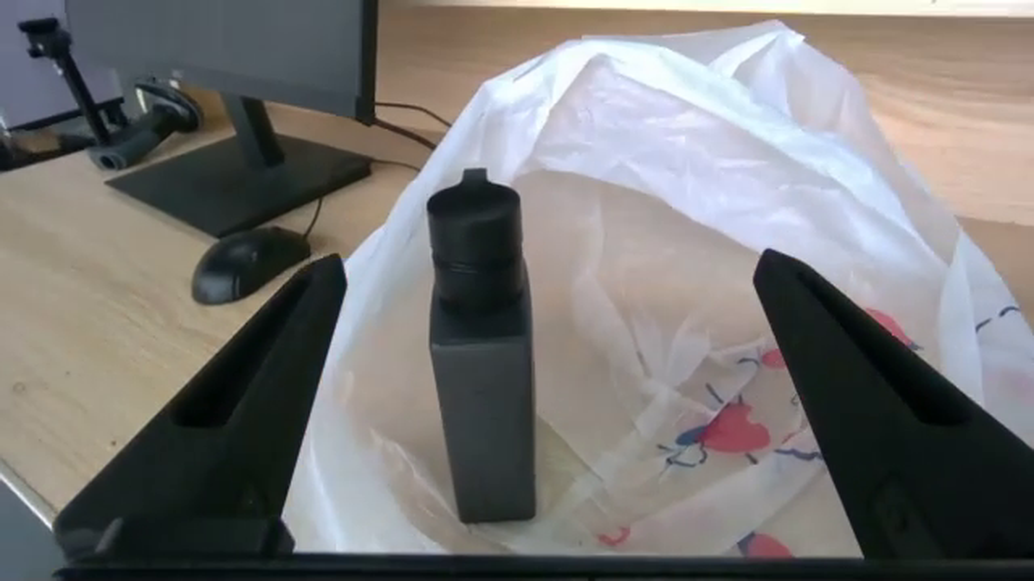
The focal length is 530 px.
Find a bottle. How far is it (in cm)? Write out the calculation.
Position in the image: (482, 388)
Endpoints: (430, 348), (531, 343)
Size in the image = √((531 − 430)² + (348 − 343)²) = 101 px
Actual size ≈ 3.2 cm
Distance from the camera = focal length × actual size / size in the image = 530 × 3.2 / 101 = 16.8 cm
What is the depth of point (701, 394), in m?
0.275
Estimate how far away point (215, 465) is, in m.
0.066
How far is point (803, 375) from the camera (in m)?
0.096
